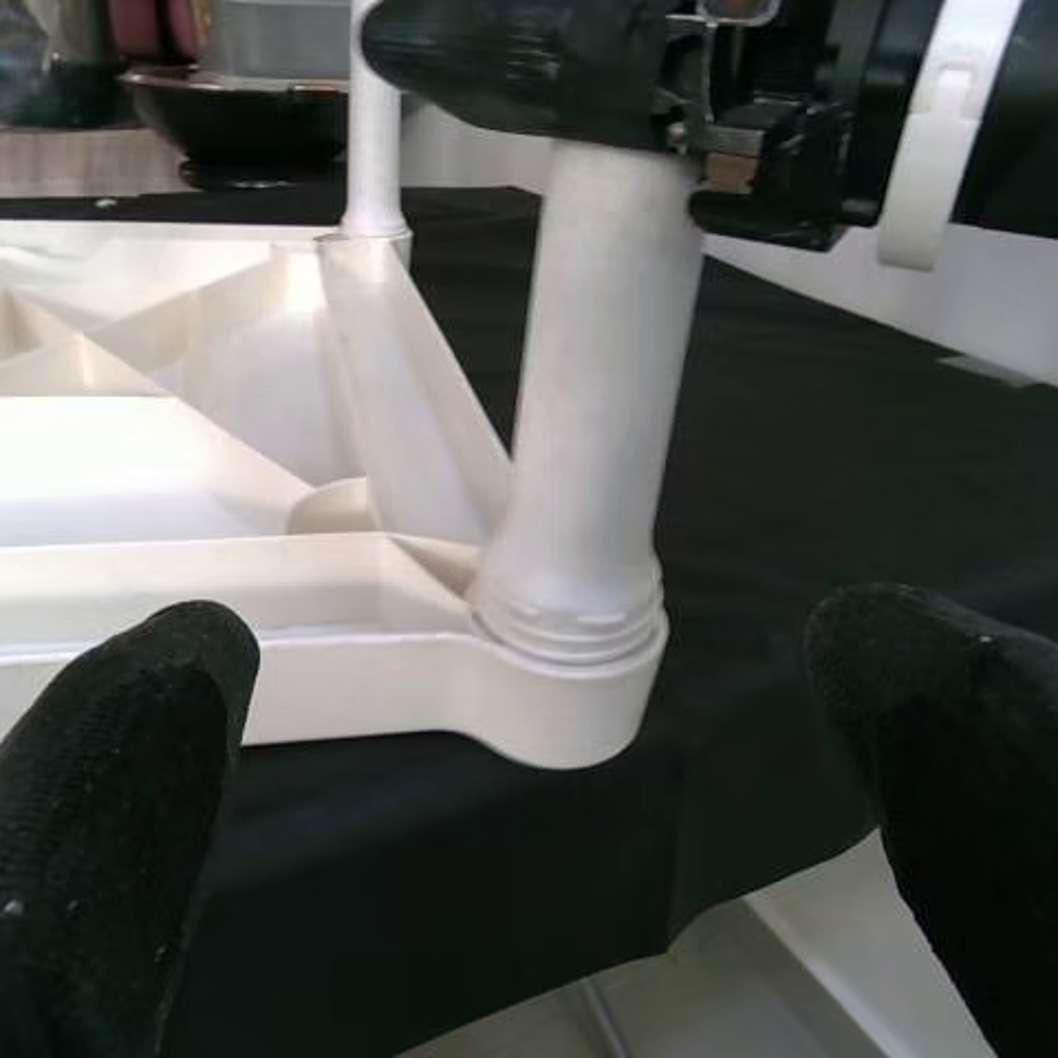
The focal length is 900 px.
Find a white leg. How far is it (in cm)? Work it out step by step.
Pixel: (567, 589)
Opposite edges: (521, 393), (671, 418)
Size in pixels = sqrt((671 - 521)^2 + (418 - 393)^2) = 152 px
True size ≈ 4.0 cm
Distance = focal length * true size / size in pixels = 900 * 4.0 / 152 = 23.7 cm
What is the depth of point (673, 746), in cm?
27.6
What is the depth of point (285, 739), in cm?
25.9
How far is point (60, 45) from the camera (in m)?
1.004
